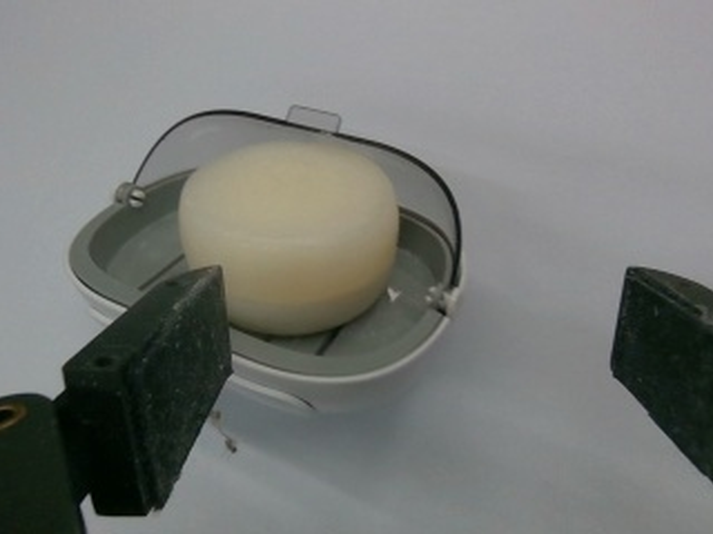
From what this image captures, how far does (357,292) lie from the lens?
14.9 centimetres

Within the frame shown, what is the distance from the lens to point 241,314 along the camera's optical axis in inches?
5.98

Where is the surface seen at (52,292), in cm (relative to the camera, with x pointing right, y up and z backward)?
(-14.4, -1.2, -23.6)

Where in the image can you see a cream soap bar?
(290, 228)

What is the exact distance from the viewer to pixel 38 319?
23.1 cm

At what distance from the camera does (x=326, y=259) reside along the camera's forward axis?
14.3 cm

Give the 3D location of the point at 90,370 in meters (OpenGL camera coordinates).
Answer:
(-0.034, -0.013, -0.064)

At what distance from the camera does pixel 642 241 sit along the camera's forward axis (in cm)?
18.1

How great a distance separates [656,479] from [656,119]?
0.147m

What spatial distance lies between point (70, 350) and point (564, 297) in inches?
8.24

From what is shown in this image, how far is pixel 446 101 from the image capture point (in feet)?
0.762

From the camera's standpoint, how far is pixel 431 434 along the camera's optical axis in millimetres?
169

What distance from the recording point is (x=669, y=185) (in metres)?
0.188

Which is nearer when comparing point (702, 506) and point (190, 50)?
point (702, 506)

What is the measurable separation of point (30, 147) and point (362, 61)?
201 mm

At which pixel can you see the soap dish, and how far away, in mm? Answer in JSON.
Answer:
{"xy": [268, 368], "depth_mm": 141}

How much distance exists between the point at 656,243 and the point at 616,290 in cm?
2.6

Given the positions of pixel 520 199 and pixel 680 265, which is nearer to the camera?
pixel 680 265

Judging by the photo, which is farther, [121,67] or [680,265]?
[121,67]
